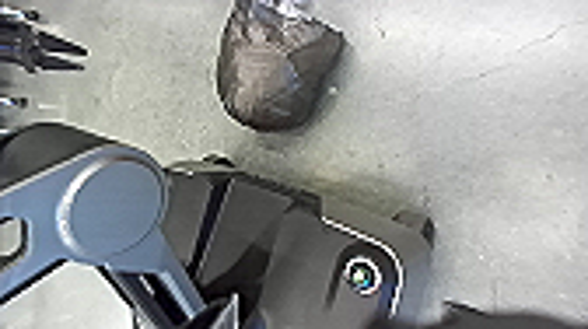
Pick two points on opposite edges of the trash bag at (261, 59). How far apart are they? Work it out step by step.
Actual span ~ 25.3 cm
Edges: (221, 41), (320, 87)
Span in pixels = sqrt((320 - 221)**2 + (87 - 41)**2) = 109 px
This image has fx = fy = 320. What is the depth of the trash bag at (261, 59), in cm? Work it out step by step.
Distance = focal length * actual span / span in pixels = 320 * 25.3 / 109 = 74.3 cm
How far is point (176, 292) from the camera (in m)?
0.420
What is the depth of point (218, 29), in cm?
105.7
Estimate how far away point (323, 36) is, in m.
0.711
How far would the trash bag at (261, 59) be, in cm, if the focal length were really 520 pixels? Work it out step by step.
Distance = focal length * actual span / span in pixels = 520 * 25.3 / 109 = 120.7 cm
